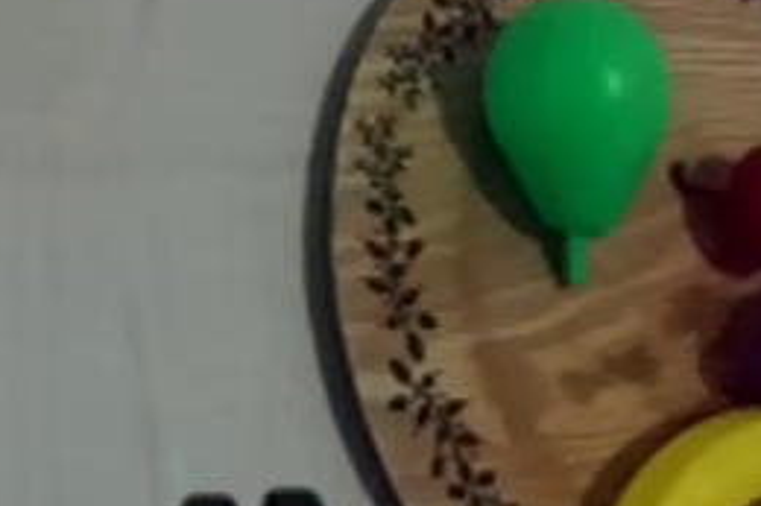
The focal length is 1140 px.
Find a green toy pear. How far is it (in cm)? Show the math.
Position in the image: (578, 77)
Edge pixels: (533, 4), (631, 204)
Size in pixels = √((631 − 533)² + (204 − 4)²) = 223 px
True size ≈ 7.8 cm
Depth = focal length × true size / size in pixels = 1140 × 7.8 / 223 = 39.9 cm
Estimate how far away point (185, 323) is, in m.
0.356
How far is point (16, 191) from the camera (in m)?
0.348
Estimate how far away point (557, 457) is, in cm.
38.5
